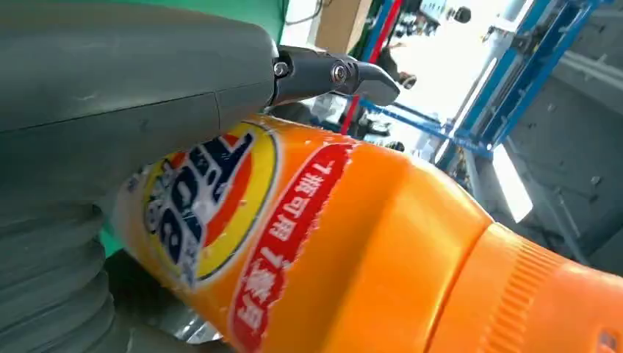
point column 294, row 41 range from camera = 36.0 in
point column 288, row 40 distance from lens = 34.4 in
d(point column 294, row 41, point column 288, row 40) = 1.7 in
